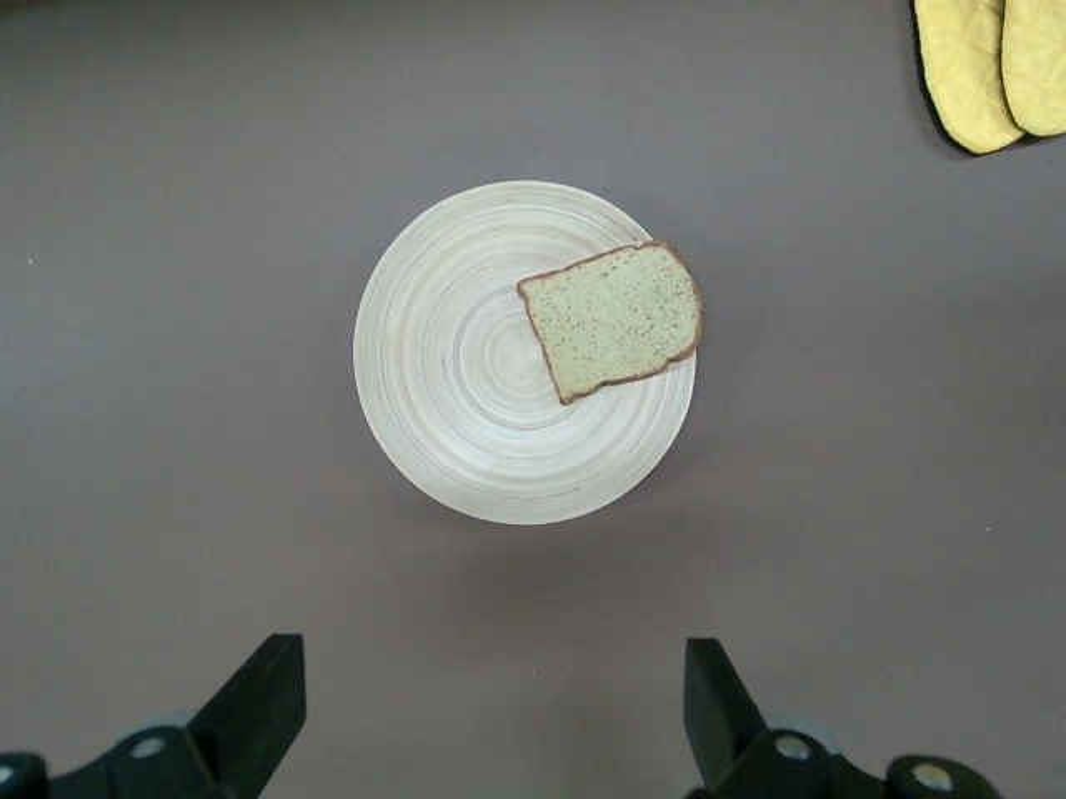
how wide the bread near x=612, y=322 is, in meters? 0.142 m
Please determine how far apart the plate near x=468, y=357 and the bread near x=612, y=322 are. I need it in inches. 5.3 in
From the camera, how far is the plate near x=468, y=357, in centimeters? 59.3 cm
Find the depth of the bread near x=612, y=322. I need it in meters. 0.551 m
